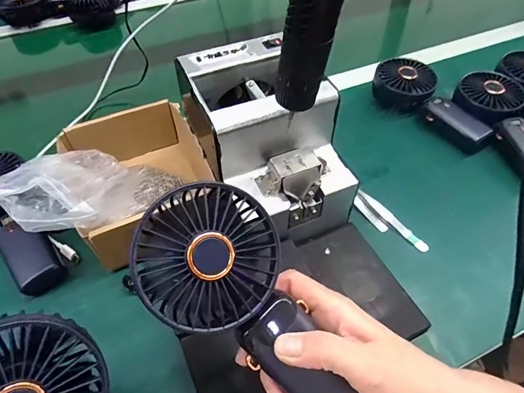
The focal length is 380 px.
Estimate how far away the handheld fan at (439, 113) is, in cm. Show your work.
Endpoints: (376, 71), (493, 134)
Physical span: about 18.4 cm
Apparent span = sqrt((493 - 376)^2 + (134 - 71)^2) = 133 px
Distance from the camera = focal length * physical span / apparent span = 380 * 18.4 / 133 = 52.6 cm
